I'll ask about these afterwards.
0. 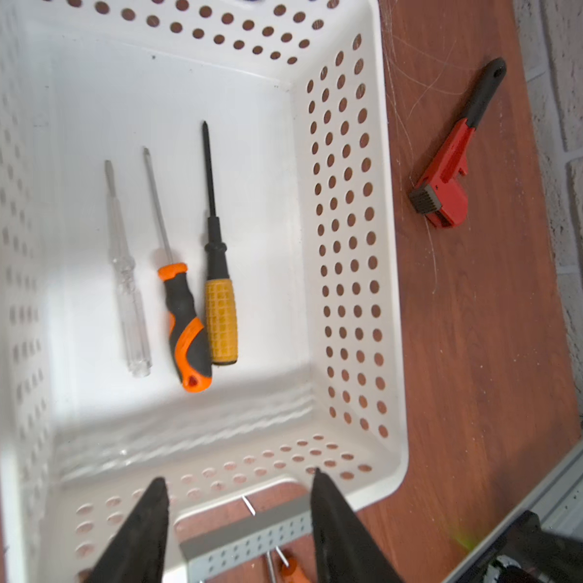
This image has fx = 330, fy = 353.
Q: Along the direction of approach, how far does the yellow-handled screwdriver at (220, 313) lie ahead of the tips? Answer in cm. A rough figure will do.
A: 13 centimeters
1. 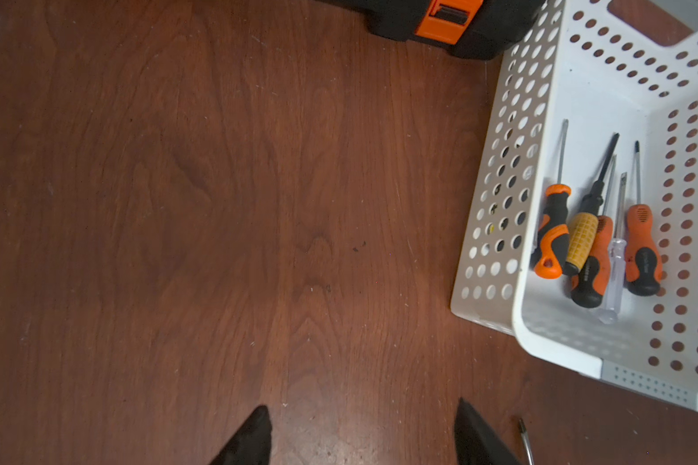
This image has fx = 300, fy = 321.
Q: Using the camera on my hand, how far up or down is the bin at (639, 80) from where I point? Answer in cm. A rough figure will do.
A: 9 centimeters up
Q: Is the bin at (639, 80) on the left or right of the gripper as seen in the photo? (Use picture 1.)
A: right
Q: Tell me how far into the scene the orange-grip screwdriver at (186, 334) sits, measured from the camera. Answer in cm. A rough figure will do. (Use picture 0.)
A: 21 centimeters
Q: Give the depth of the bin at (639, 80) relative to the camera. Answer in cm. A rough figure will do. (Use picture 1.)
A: 32 centimeters
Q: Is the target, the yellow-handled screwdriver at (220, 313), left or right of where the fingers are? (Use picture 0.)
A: left
